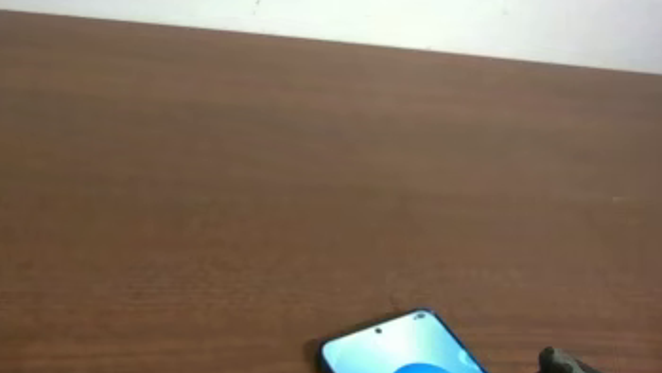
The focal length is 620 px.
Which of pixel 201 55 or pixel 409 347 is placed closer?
pixel 409 347

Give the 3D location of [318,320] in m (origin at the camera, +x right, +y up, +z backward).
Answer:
(-0.008, -0.072, -0.332)

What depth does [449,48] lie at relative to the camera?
0.68m

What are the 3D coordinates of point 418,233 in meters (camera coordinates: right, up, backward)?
(0.056, -0.031, -0.415)

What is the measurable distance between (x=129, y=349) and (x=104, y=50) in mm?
323

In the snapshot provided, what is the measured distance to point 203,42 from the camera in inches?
22.67

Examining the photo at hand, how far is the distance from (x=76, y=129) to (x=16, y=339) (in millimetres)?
186

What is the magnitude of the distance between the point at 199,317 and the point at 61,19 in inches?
14.73

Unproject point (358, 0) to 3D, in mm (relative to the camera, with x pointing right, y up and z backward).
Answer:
(25, 186, -622)

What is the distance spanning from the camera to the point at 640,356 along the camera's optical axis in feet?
1.21

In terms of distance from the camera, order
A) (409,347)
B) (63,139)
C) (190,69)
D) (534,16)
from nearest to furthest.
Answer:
(409,347)
(63,139)
(190,69)
(534,16)

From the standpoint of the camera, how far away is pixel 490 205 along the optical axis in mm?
462

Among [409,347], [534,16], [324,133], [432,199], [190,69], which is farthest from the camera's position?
[534,16]

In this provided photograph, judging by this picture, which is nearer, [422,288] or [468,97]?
[422,288]

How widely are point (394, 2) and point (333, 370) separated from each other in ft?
1.43

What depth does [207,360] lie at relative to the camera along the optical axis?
0.29 meters

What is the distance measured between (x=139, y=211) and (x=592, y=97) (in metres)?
0.50

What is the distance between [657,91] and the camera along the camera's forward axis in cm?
71.8

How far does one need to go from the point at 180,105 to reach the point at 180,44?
11.3cm

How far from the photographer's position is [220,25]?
1.974ft

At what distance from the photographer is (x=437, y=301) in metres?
0.37

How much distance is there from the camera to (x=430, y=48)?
67.3 cm

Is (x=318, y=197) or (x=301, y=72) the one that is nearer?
(x=318, y=197)
